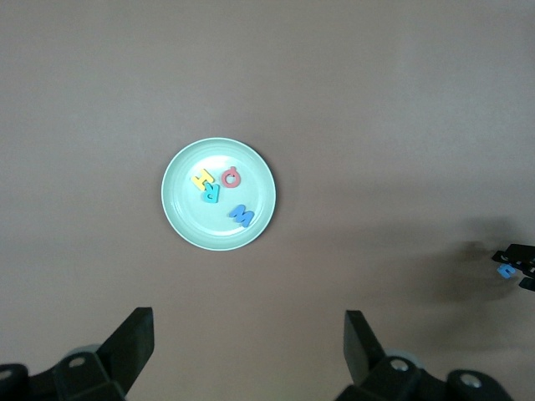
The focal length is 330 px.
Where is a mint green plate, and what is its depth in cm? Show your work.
Location: (205, 223)
Opposite edges: (161, 194), (275, 194)
Apparent size = 275 - 161 = 114 px
Real size ≈ 20.0 cm
Distance = focal length * real size / apparent size = 330 * 20.0 / 114 = 57.9 cm
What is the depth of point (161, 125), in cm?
57.5
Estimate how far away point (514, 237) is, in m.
0.612
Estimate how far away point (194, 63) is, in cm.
56.0
